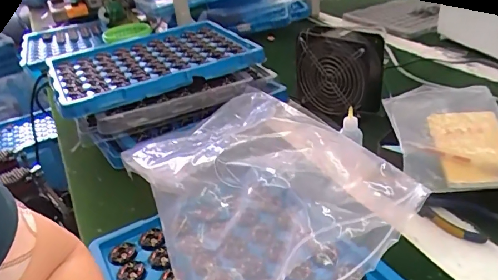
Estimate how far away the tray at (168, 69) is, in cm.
84.0
